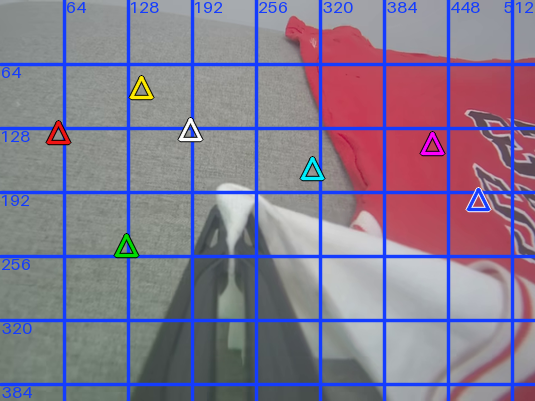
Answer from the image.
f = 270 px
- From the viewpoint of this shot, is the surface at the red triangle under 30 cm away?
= yes
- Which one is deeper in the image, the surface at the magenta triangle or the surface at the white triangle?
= surface at the magenta triangle
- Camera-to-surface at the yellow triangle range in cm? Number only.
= 18.8
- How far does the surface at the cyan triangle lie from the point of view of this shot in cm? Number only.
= 16.9
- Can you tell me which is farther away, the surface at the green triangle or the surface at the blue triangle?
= surface at the blue triangle
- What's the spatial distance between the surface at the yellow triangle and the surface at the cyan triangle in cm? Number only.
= 13.6
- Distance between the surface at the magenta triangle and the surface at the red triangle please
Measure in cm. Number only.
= 25.3
